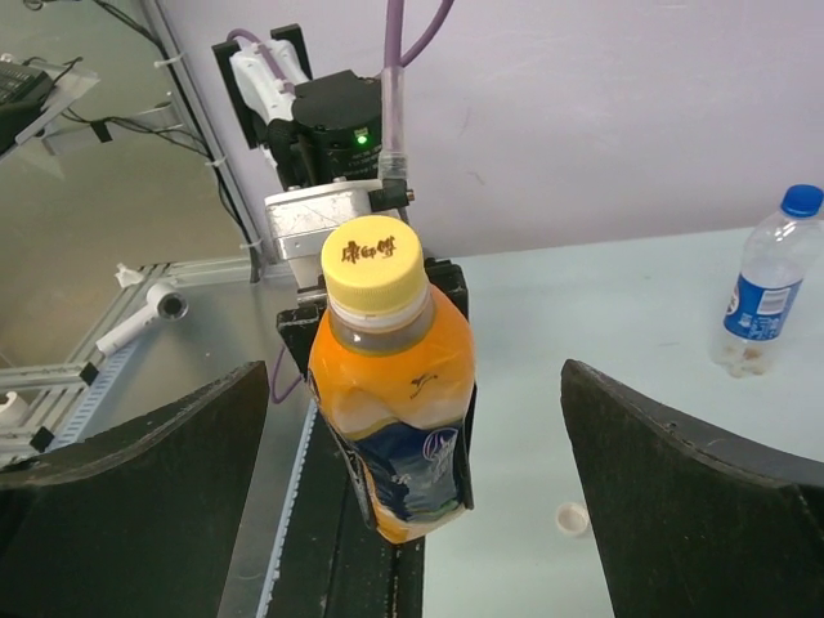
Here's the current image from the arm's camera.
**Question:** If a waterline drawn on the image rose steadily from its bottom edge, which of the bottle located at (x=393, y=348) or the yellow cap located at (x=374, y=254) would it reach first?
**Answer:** the bottle

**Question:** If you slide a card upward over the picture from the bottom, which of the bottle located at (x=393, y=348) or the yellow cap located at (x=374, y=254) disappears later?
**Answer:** the yellow cap

